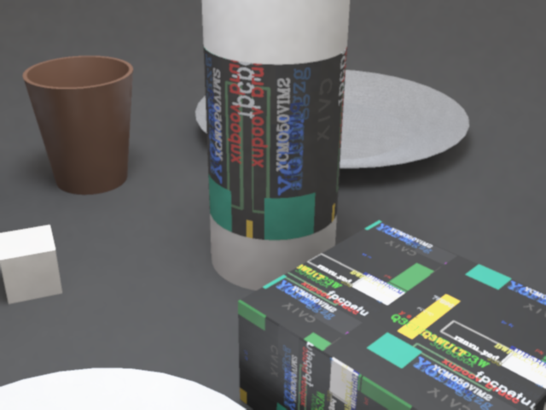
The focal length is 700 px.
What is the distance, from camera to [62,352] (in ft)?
1.354

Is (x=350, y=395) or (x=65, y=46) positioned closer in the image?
(x=350, y=395)

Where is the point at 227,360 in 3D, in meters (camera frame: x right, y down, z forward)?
(-0.026, 0.090, 0.408)

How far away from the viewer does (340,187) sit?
1.981 feet

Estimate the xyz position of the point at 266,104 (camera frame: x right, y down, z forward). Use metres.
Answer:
(-0.004, -0.058, 0.406)

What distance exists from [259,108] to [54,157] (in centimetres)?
23.9

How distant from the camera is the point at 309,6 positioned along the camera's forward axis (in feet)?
1.257

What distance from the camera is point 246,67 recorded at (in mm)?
399

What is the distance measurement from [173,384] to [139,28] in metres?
0.797

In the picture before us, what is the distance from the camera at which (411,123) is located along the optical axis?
0.719m

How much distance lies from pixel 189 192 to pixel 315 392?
29.6 cm

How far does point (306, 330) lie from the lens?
1.075ft

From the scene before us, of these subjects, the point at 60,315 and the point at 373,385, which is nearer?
the point at 373,385

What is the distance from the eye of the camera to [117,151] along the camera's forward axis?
0.580 m

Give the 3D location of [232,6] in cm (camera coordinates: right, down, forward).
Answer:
(-2.2, -10.9, 38.6)

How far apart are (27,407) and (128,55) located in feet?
2.162

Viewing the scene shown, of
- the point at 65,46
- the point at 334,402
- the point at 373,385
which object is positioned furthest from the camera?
the point at 65,46

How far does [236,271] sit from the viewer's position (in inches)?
18.46

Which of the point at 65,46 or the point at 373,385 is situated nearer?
the point at 373,385

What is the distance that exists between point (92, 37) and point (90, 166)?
0.506 meters

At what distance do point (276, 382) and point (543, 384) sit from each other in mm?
124

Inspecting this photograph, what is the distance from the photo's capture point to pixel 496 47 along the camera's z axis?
99.2cm

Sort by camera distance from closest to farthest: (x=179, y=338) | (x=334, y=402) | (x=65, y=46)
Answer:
(x=334, y=402) < (x=179, y=338) < (x=65, y=46)
